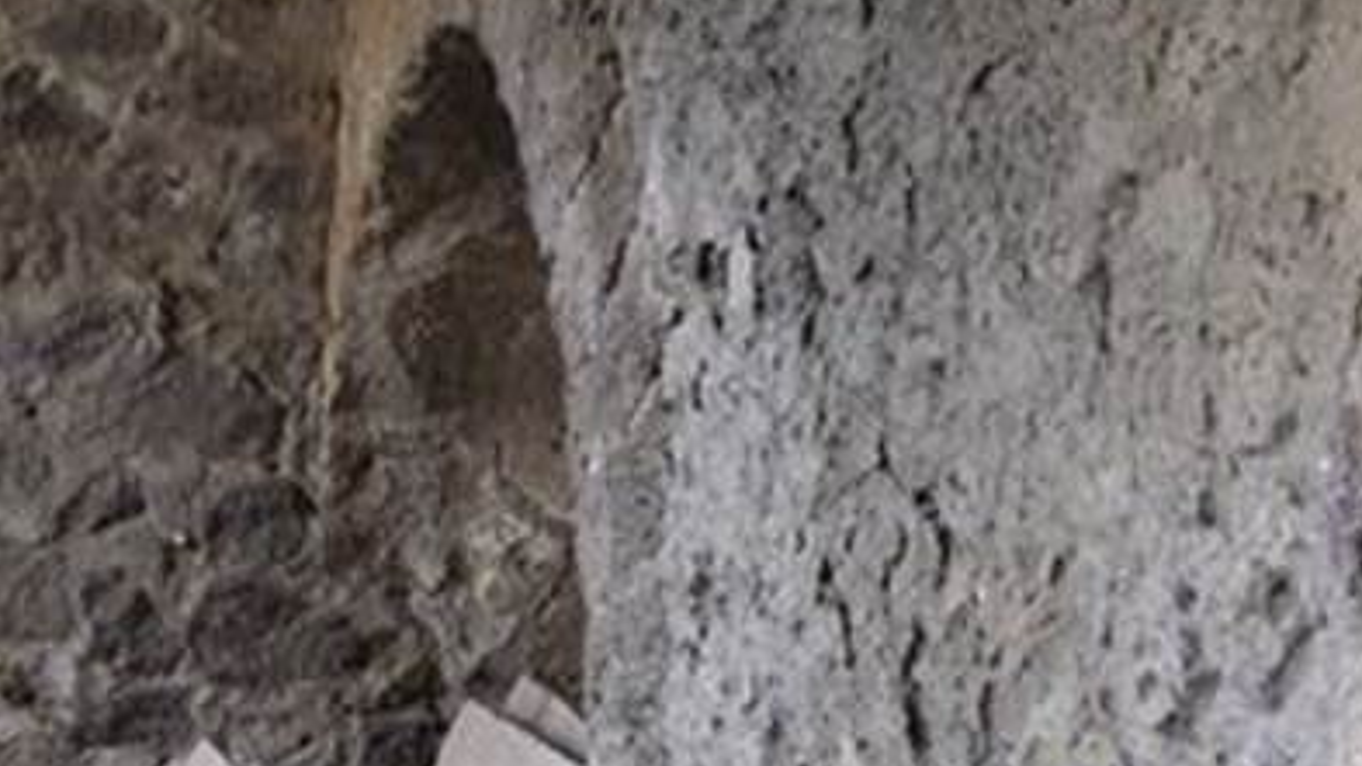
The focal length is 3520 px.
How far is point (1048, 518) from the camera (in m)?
2.402
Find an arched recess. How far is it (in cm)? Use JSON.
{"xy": [452, 386], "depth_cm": 452.3}
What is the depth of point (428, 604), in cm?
466.5
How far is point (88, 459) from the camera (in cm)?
451.3
